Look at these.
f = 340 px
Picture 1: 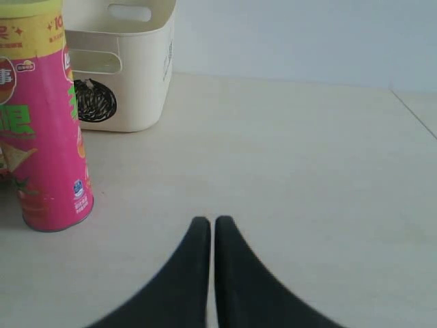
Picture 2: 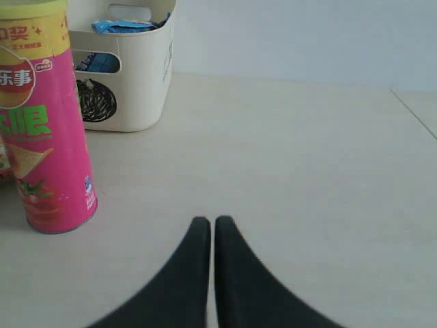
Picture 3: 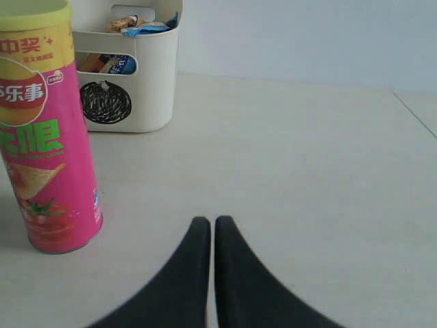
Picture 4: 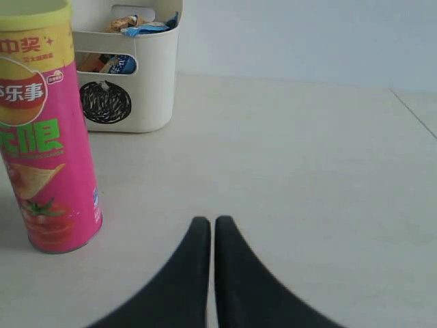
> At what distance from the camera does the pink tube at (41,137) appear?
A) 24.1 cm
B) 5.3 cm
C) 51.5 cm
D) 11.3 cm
A
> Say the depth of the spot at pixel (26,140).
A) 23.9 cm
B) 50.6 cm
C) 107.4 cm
A
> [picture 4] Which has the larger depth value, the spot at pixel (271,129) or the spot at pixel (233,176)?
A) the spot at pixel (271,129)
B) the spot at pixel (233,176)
A
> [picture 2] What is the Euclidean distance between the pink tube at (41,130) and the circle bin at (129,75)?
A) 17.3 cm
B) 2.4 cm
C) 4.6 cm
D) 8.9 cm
A
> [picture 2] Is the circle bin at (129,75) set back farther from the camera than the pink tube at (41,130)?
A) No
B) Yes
B
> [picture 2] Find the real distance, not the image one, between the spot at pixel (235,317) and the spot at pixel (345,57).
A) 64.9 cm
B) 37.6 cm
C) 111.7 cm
A
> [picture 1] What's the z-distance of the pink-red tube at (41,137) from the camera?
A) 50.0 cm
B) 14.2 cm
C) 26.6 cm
C
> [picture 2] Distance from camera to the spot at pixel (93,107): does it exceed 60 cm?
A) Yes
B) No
B
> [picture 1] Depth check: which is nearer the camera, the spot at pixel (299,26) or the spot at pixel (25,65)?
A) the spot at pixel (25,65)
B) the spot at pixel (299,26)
A
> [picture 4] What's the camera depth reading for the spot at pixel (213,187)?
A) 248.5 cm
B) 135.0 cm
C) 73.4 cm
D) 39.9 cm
D
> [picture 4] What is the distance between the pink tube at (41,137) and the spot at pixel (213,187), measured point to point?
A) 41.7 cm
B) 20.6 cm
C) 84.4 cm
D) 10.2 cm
B
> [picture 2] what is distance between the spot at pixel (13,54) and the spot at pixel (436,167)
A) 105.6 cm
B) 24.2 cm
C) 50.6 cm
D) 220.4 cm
C
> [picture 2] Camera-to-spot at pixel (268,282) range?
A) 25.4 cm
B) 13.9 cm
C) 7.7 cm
C
